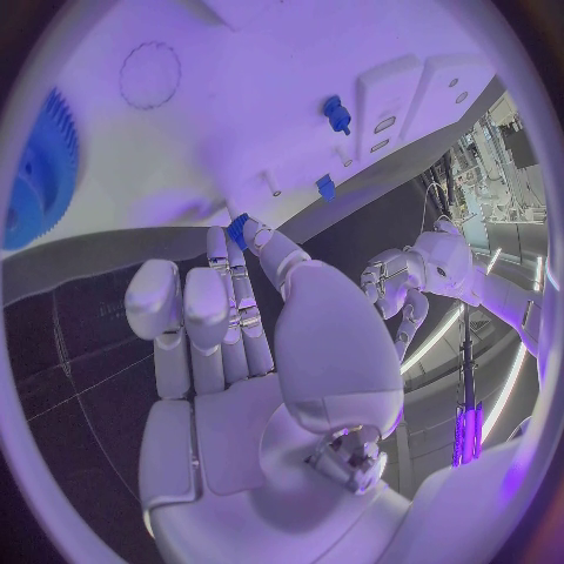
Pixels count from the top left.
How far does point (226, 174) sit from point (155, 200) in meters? around 0.052 m
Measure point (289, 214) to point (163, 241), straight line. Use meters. around 0.193 m
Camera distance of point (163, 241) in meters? around 0.135 m
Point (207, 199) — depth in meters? around 0.117 m
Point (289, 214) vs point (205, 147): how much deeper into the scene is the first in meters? around 0.186 m
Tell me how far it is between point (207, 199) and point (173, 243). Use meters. around 0.068 m
